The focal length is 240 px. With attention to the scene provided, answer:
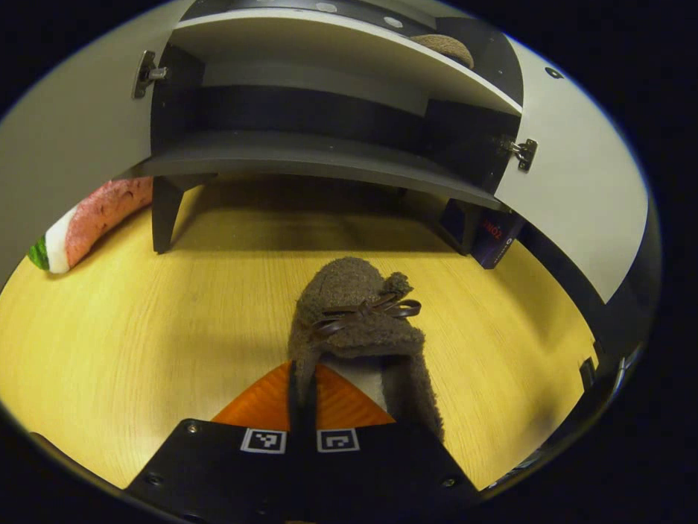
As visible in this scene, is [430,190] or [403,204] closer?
[430,190]

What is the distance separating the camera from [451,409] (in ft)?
0.515

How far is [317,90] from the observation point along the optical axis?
32.3 centimetres

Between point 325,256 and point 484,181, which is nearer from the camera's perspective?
point 325,256

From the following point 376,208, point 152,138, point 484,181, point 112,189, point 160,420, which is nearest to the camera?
point 160,420

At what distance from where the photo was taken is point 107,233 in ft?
0.664

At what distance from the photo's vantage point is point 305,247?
278 millimetres

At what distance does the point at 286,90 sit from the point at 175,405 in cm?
50.5

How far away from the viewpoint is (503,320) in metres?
0.267

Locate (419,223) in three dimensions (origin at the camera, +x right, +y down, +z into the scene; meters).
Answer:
(0.127, -0.076, 0.409)

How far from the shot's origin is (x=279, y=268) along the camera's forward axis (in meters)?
0.239

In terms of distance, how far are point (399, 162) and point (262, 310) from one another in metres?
0.254

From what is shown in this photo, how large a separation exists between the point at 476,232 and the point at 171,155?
1.382 ft

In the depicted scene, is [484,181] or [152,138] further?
[484,181]

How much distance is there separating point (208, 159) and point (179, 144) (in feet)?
0.325

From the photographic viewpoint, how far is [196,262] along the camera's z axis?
0.214 meters

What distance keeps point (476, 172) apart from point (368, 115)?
237 millimetres

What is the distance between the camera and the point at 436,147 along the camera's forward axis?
0.407 meters

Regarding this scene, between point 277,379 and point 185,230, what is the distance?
9.71 inches

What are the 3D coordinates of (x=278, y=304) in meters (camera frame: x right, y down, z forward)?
(-0.063, 0.043, 0.204)

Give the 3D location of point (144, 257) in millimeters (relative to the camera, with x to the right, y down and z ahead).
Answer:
(-228, -8, 196)

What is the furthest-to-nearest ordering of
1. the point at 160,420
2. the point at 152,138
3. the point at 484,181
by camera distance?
the point at 484,181
the point at 152,138
the point at 160,420

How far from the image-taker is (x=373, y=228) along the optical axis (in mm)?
355
